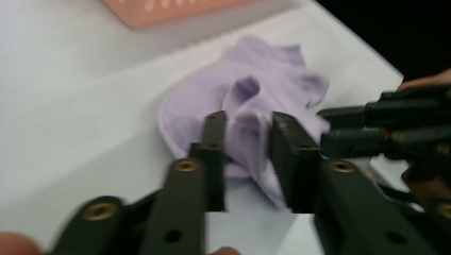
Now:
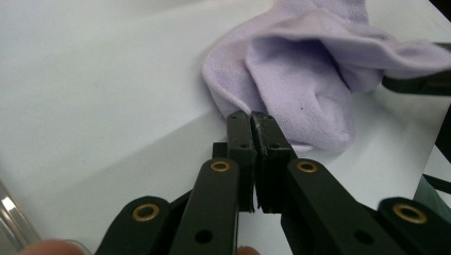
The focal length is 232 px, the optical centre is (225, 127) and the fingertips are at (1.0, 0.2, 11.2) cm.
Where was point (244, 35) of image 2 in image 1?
[197, 82]
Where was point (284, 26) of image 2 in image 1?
[236, 71]
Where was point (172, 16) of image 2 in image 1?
[130, 72]
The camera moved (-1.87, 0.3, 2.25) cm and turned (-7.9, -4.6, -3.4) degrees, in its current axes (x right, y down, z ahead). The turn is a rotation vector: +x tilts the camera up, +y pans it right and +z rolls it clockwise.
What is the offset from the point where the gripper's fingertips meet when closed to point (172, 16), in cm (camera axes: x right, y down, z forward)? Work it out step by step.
Match in image 1: (130, 72)
Lens distortion: small
Corrected for the turn = (130, 72) rotated by (7.9, 4.6, 3.4) degrees = (152, 34)
Parallax in x = 152 - 172 = -20 px
Pixels from centre = 152 - 225 = -73 px
Depth = (focal length × move right - pixels from centre × move ahead) / parallax = (232 × (-1.87) - (-73) × 2.25) / (-20) = (-433.84 - (-164.25)) / (-20) = -269.59 / (-20) = 13.5 cm
Right of the camera = (x - centre x) × depth / focal length = (172 - 225) × 13.5 / 232 = -3.1 cm
Down from the camera = (y - centre y) × depth / focal length = (16 - 127) × 13.5 / 232 = -6.5 cm
From the fingertips = (right, down, depth) - fingertips = (-3.1, -6.5, 13.5) - (1.0, 0.2, 11.2) = (-4.1, -6.7, 2.3) cm
Between the fingers? no
